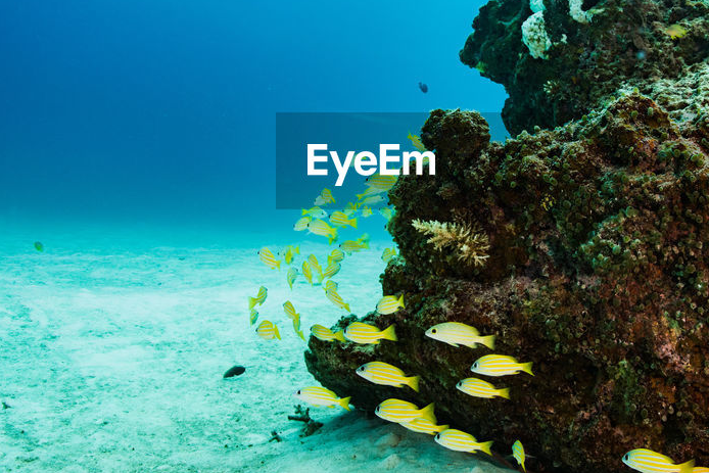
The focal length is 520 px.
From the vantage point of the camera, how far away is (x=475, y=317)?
4031 millimetres

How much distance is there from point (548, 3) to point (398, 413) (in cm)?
539

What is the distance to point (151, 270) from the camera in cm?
1761

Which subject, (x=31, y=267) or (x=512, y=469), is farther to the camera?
(x=31, y=267)

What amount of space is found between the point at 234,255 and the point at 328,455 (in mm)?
17462

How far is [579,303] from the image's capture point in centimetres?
349

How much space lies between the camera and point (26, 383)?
8.27 m

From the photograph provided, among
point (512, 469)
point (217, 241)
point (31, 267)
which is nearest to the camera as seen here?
point (512, 469)

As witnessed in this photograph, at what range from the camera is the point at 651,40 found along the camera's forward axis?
17.4ft

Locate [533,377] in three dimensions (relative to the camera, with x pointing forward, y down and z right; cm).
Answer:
(384, 105, 137)

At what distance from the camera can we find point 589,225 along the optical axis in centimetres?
353

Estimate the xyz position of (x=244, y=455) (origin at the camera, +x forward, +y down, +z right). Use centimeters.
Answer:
(592, 212, -97)

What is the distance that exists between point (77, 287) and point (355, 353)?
11163 millimetres

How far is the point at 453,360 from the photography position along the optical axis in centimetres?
419

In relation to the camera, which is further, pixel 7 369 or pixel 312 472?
pixel 7 369

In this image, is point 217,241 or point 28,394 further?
point 217,241

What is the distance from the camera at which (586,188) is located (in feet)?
11.6

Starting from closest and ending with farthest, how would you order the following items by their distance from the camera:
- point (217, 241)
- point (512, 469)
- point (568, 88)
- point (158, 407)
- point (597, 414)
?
point (597, 414) < point (512, 469) < point (568, 88) < point (158, 407) < point (217, 241)

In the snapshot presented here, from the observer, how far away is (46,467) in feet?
19.5

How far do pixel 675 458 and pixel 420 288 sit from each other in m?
2.23

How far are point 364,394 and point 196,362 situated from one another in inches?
170

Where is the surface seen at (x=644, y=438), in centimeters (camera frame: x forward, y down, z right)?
(335, 137, 197)

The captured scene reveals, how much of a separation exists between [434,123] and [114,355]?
722cm
